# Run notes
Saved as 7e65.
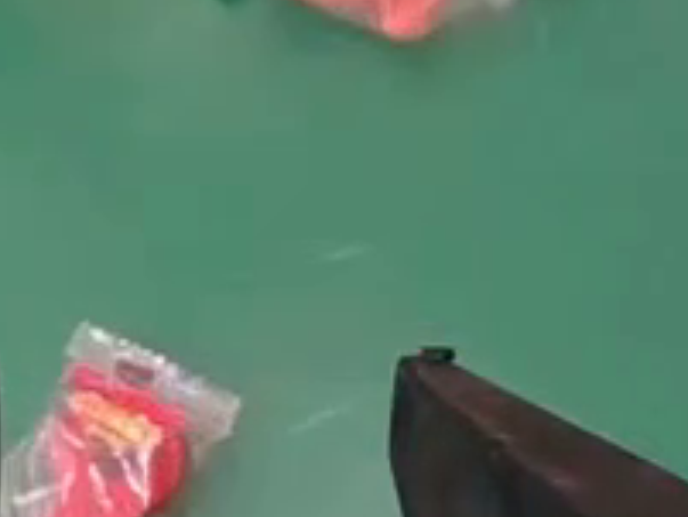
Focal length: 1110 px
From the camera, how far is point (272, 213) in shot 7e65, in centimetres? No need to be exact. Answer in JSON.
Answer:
{"value_cm": 26}
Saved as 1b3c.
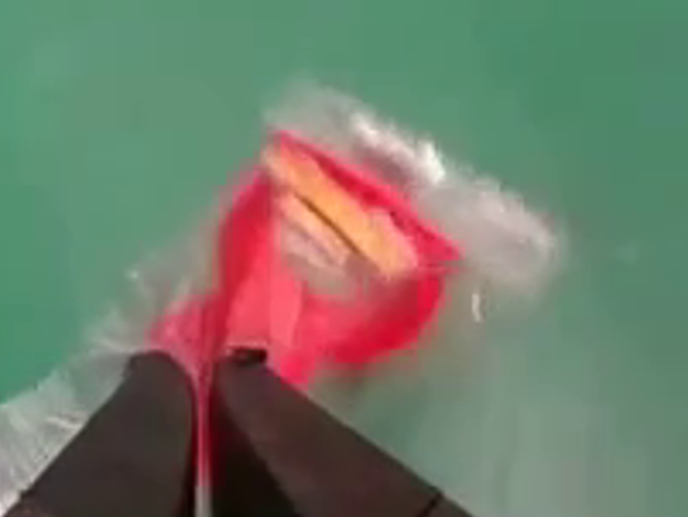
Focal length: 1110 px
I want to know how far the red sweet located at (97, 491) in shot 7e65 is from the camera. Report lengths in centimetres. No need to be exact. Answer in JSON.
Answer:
{"value_cm": 21}
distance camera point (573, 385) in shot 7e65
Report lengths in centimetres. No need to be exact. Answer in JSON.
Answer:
{"value_cm": 24}
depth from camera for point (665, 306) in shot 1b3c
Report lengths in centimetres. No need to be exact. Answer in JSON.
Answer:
{"value_cm": 16}
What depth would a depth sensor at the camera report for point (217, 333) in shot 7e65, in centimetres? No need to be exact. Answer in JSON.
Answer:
{"value_cm": 24}
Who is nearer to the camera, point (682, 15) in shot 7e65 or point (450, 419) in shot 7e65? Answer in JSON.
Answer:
{"value": "point (450, 419) in shot 7e65"}
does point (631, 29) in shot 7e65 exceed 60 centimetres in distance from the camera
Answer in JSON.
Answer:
{"value": false}
